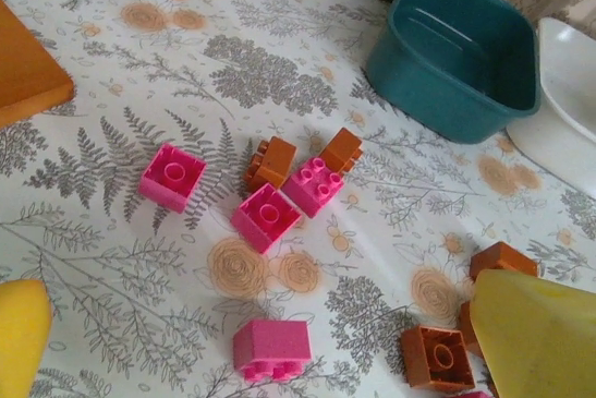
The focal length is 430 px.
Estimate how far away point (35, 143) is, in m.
0.270
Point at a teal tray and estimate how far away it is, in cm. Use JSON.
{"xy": [454, 56], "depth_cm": 53.7}
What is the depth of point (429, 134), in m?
0.416
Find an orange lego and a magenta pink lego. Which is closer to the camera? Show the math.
Orange lego: pixel (270, 165), depth ≈ 28.2 cm
Magenta pink lego: pixel (270, 348), depth ≈ 20.9 cm
Depths: 20.9 < 28.2
Closer: magenta pink lego
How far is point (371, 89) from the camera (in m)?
0.428
